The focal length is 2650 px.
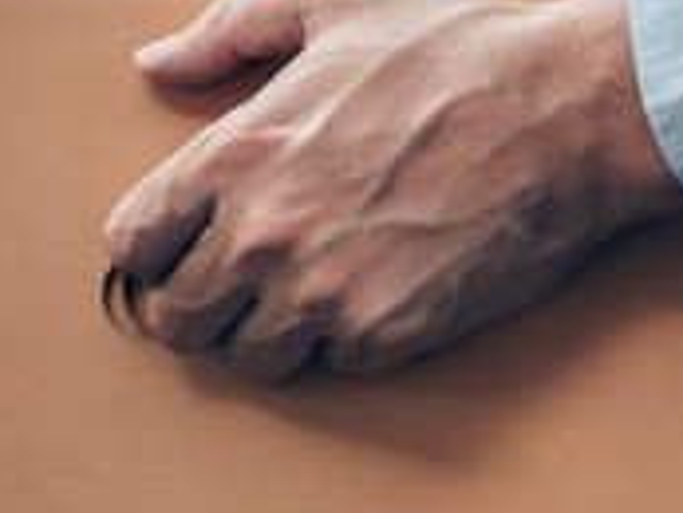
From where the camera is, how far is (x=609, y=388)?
0.76 metres

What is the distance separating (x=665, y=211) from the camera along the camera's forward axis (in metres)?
0.76

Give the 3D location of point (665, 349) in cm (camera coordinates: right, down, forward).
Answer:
(9, 3, 76)

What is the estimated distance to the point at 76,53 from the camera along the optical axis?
2.65 ft

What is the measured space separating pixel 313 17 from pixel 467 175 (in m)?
0.07

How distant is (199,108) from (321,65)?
4cm

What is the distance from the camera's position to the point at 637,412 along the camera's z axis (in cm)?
76

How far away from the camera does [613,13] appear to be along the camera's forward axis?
0.77 meters

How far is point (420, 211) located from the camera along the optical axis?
769 mm

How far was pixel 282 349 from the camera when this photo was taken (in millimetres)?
771

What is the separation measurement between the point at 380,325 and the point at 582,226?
0.21 ft

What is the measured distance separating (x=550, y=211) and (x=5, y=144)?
17 cm

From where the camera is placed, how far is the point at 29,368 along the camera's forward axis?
80 cm

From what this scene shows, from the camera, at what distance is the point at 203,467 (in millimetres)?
780

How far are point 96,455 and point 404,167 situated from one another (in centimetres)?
13

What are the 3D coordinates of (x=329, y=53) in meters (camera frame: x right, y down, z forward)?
(0.00, -0.06, 0.78)

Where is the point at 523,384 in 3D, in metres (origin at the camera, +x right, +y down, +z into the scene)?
(0.05, 0.04, 0.77)

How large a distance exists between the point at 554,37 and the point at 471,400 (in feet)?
0.36
